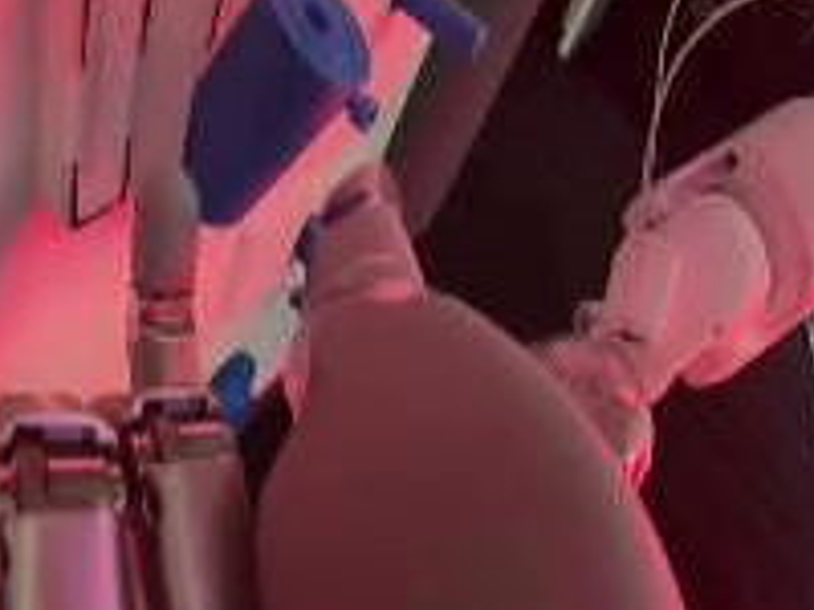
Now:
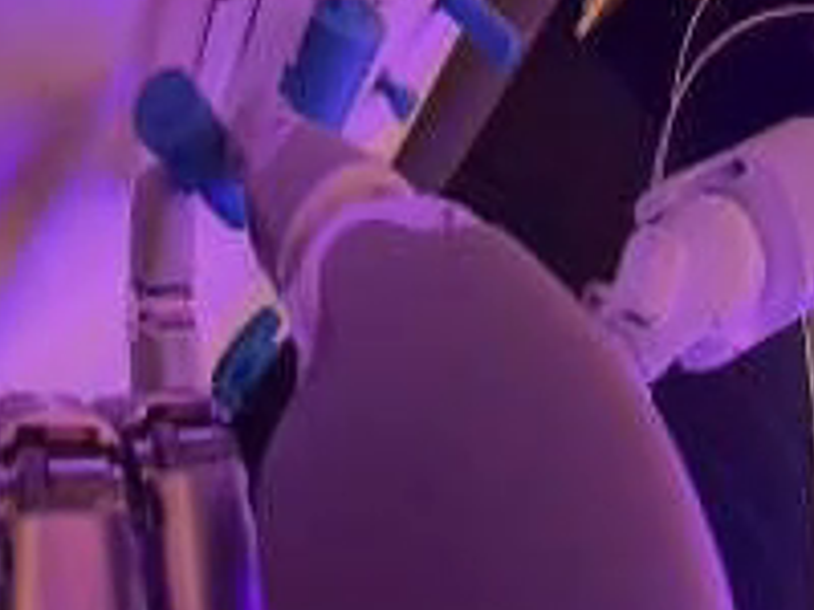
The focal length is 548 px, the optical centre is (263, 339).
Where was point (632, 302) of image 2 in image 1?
[626, 319]
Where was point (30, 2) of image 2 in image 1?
out of view
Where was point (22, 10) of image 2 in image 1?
out of view
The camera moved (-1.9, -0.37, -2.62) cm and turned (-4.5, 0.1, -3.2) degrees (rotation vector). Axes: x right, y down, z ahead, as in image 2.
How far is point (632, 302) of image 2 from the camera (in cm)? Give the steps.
In image 1: (626, 319)
Lens distortion: too large to triangulate
Depth ~ 29.8 cm
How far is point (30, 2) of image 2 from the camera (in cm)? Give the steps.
In image 1: out of view, so can't triangulate
Depth ~ 9.5 cm
